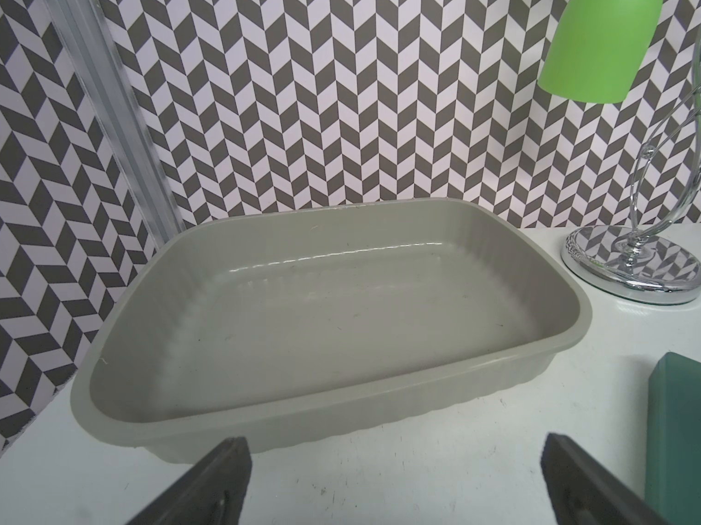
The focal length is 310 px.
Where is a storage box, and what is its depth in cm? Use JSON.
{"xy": [343, 231], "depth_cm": 40.4}
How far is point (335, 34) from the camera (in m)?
0.363
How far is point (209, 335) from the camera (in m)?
0.285
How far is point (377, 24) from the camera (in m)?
0.359
